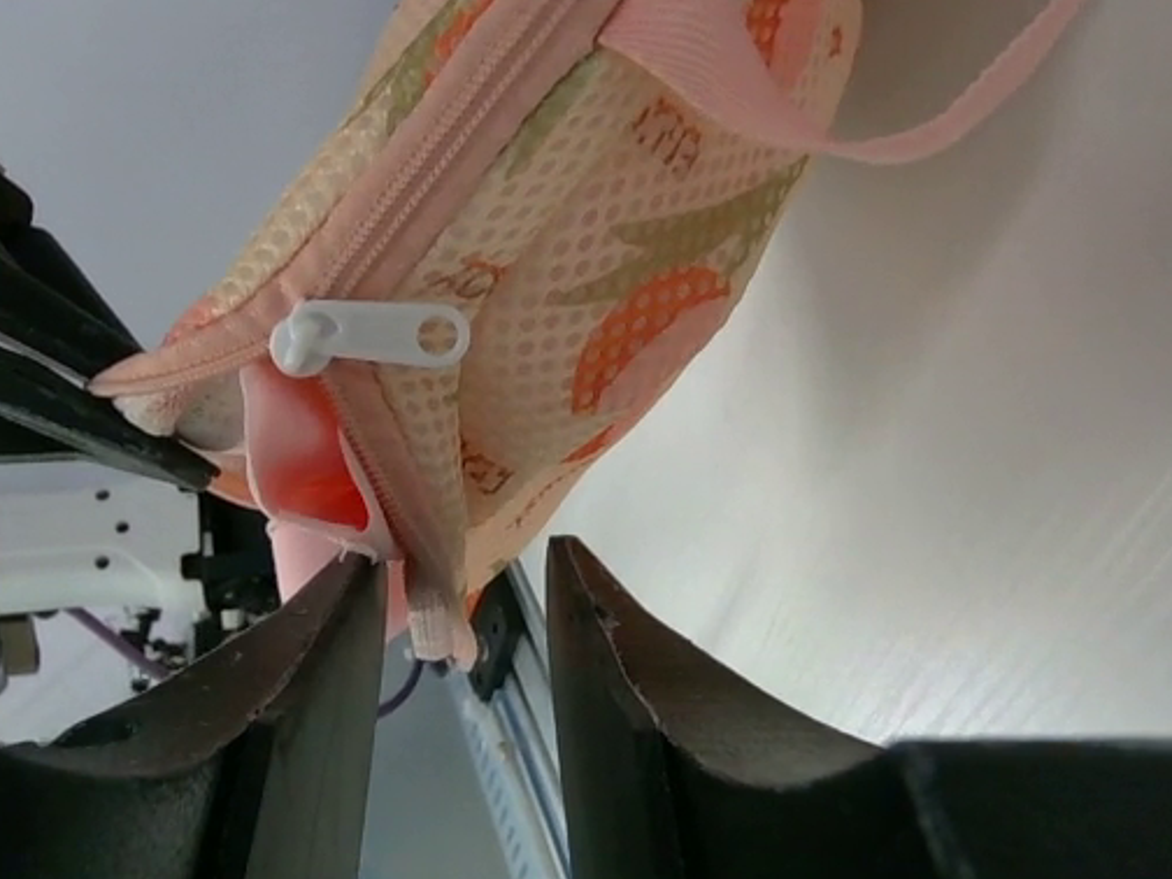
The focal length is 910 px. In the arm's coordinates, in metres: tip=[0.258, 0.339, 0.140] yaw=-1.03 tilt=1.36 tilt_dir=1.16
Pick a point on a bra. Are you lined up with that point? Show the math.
Bra: at (296, 477)
Where the gripper would land if it went straight down: (1017, 541)
Error right in the image ≈ 0.009 m (as if seen from straight overhead; perspective puts the point's pixel left of the landing spot)
Error up in the image ≈ 0.013 m
Image right, in the arm's axes = (cos(yaw), sin(yaw)) = (cos(-1.03), sin(-1.03)) = (0.515, -0.857)
Image up, in the arm's axes = (-sin(yaw), cos(yaw)) = (0.857, 0.515)
Move = error right · image right + error up · image up = 0.009 · (0.515, -0.857) + 0.013 · (0.857, 0.515) = (0.016, -0.001) m
Target = tip + move = (0.258, 0.339) + (0.016, -0.001) = (0.274, 0.338) m
Length of the move = √(0.016² + (-0.001)²) = 0.016 m
Lined up (within 0.02 m)? 0.016 < 0.02, so yes
